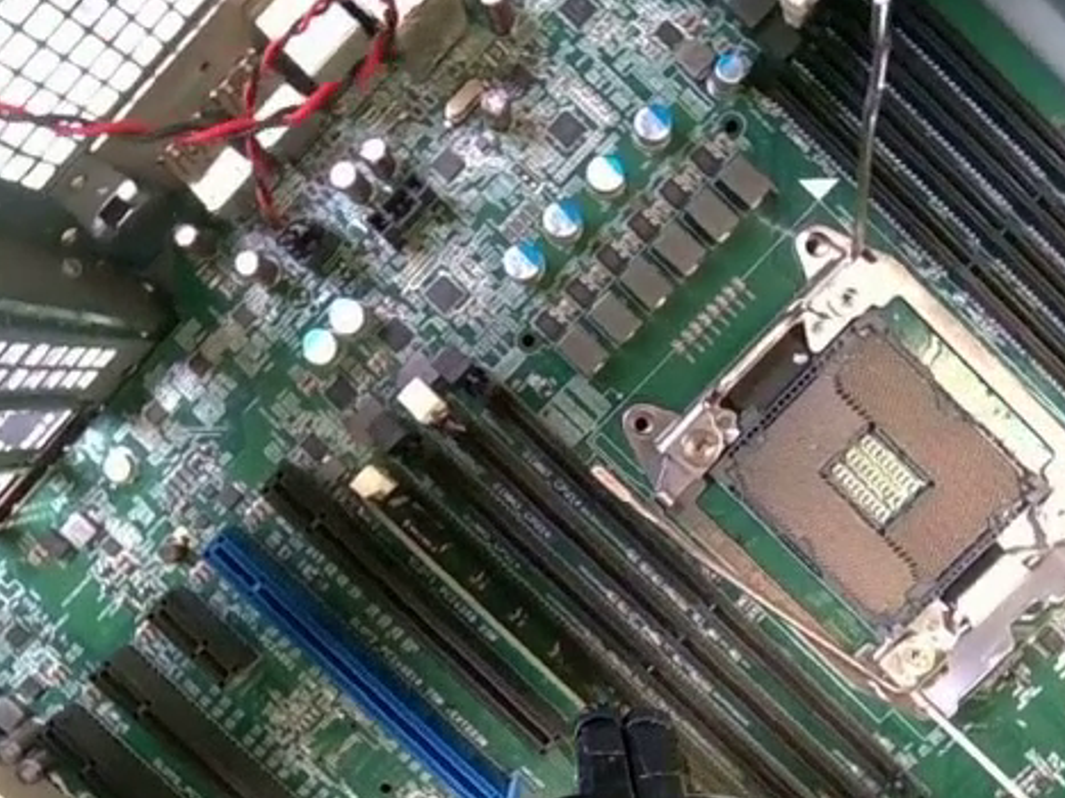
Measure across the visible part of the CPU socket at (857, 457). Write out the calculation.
Real span ≈ 8.5 cm
Opposite edges: (748, 351), (1019, 615)
Apparent span = sqrt((1019 - 748)^2 + (615 - 351)^2) = 378 px
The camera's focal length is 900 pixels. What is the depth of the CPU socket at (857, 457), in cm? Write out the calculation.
Depth = focal length * real span / apparent span = 900 * 8.5 / 378 = 20.2 cm
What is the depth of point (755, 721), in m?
0.209
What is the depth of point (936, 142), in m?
0.201
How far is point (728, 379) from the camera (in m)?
0.198
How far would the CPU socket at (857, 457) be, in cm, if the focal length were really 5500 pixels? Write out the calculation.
Depth = focal length * real span / apparent span = 5500 * 8.5 / 378 = 123.7 cm
